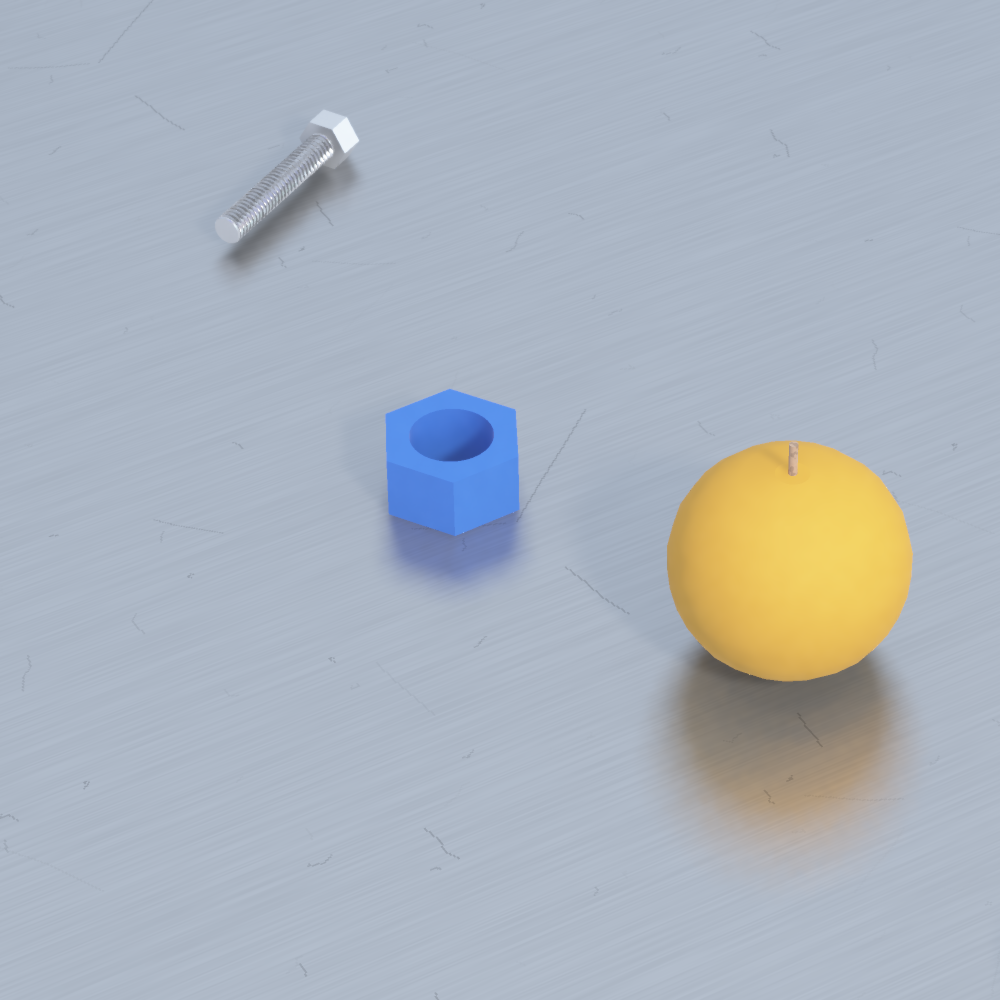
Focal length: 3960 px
the bolt at x=314, y=152 depth estimate: 129 centimetres
depth at the nut at x=452, y=462: 115 centimetres
the spot at x=490, y=464 observed depth: 115 centimetres
